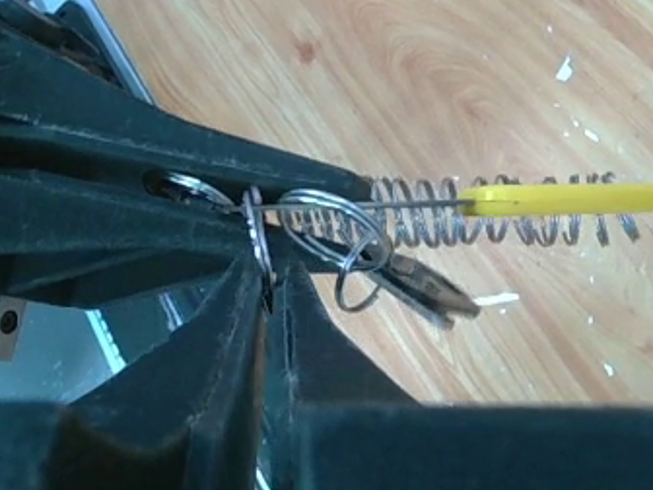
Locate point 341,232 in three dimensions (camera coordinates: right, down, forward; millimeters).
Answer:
(3, -3, 161)

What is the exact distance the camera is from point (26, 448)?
33 millimetres

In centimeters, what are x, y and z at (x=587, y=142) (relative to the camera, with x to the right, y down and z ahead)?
(14.4, -5.7, 41.9)

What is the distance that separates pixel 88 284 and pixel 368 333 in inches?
11.32

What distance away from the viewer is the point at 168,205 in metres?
0.15

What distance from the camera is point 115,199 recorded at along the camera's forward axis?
143 millimetres

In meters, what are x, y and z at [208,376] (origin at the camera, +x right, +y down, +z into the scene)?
(-0.014, 0.015, 0.089)

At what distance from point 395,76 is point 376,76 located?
0.01 m

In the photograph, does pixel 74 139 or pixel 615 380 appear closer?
pixel 74 139

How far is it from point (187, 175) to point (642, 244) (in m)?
0.31

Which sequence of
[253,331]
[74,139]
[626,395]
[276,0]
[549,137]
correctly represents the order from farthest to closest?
[276,0]
[549,137]
[626,395]
[74,139]
[253,331]

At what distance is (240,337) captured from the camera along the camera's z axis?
10.3cm

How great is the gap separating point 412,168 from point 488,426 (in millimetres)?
435

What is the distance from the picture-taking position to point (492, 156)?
1.450 feet

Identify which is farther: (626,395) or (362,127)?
(362,127)

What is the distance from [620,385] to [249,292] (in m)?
0.32

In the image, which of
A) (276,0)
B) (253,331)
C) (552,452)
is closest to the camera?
(552,452)

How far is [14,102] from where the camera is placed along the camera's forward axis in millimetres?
136

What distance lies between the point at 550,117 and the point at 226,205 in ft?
1.05

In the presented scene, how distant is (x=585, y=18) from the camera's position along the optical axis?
430 mm

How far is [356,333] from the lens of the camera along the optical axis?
462mm

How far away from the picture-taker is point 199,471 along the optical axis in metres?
0.06
